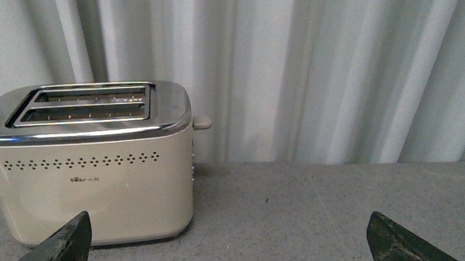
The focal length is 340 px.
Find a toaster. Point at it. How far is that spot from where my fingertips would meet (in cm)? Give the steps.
Where the fingertips would meet: at (221, 220), depth ≈ 10.0 cm
Toaster: at (103, 149), depth ≈ 36.2 cm
Forward = object depth - fingertip depth = 36.2 - 10.0 = 26.2 cm
Right of the fingertips ≈ -10.6 cm
Down from the fingertips ≈ -1.7 cm
Total distance = √(forward² + right² + down²) = √(26.2² + (-10.6)² + (-1.7)²) = 28.3 cm
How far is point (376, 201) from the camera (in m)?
0.533
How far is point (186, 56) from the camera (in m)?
0.540
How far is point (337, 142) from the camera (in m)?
0.618
